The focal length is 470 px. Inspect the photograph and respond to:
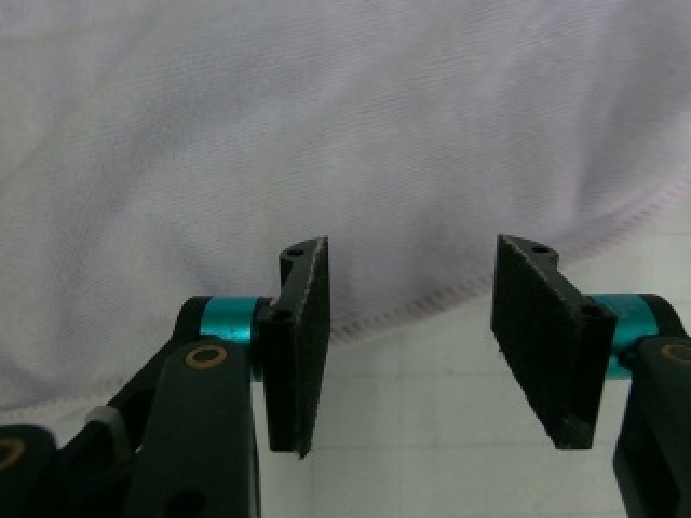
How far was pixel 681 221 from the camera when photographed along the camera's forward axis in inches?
5.03

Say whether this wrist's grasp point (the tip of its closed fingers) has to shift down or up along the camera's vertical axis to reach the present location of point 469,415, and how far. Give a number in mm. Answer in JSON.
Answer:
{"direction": "down", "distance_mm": 36}

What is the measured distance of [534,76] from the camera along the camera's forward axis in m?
0.127

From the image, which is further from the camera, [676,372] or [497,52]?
[497,52]

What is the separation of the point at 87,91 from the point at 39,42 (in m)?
0.017

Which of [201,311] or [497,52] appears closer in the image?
[201,311]

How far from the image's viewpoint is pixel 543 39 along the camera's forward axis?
0.416ft

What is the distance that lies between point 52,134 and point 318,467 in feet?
0.366

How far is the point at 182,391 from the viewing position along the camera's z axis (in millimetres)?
64

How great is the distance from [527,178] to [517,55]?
0.034 meters

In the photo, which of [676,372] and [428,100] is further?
[428,100]

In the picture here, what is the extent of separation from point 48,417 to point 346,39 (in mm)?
119

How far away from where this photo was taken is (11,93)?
0.124 metres

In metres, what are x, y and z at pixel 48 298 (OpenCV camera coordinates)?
(-0.077, 0.010, 0.125)

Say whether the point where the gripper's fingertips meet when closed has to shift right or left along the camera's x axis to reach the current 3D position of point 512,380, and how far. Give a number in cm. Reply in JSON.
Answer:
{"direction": "right", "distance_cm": 3.3}

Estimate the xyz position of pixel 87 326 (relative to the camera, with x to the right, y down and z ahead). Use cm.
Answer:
(-6.8, 1.8, 12.7)

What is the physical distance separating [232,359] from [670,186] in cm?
12.7

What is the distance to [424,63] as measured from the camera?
0.414 ft

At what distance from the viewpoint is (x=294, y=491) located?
12.6cm

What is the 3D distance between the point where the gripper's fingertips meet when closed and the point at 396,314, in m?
0.016

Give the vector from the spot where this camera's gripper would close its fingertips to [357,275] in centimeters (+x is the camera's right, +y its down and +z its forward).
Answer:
(-1.0, -0.2, 1.4)

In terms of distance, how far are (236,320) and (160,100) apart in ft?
0.240

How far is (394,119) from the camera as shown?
126 millimetres

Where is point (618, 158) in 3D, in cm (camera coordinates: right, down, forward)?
(7.6, -2.8, 12.7)

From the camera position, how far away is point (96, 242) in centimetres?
12.5
